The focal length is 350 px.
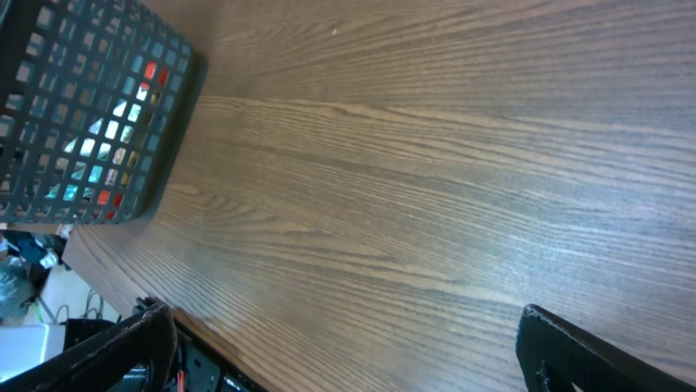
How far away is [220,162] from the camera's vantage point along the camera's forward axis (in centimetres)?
57.1

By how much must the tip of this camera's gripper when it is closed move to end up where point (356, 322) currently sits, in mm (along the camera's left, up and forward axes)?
(-13, -105, 287)

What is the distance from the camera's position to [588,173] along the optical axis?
11.60 inches

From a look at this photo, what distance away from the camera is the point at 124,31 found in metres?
0.517

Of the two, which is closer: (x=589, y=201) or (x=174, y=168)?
(x=589, y=201)

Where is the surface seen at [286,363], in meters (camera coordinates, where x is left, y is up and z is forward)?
(0.070, -0.202, 0.420)

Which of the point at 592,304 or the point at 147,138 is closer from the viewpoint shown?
the point at 592,304

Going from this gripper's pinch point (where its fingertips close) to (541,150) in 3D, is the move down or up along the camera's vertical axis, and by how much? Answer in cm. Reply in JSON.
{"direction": "up", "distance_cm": 7.4}

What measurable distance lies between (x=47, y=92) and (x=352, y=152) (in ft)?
1.354

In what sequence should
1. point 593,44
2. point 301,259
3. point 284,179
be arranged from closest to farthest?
point 593,44 < point 301,259 < point 284,179

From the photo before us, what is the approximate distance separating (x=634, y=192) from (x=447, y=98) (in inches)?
7.36

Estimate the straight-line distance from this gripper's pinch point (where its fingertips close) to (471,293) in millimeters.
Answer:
265

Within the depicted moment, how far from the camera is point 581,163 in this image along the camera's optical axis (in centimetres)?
29.9

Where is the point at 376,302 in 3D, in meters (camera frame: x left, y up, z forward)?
(-0.034, -0.115, 0.374)

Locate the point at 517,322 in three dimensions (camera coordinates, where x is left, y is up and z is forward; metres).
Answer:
(-0.148, -0.110, 0.300)

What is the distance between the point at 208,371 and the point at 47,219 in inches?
12.79

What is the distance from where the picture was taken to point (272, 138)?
51.6cm

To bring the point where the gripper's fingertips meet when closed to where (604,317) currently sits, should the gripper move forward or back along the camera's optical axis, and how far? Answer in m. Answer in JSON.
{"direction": "forward", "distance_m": 0.174}

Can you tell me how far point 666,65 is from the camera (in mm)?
281

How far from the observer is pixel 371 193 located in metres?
0.405

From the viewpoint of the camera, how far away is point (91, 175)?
535 millimetres

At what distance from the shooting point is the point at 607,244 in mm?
278

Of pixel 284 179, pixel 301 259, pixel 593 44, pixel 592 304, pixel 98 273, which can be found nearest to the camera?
pixel 592 304

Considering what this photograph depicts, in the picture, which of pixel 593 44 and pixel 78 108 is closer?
pixel 593 44

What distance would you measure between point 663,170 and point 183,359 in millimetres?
576

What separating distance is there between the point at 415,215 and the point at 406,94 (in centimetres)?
14.3

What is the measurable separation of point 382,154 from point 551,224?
0.614ft
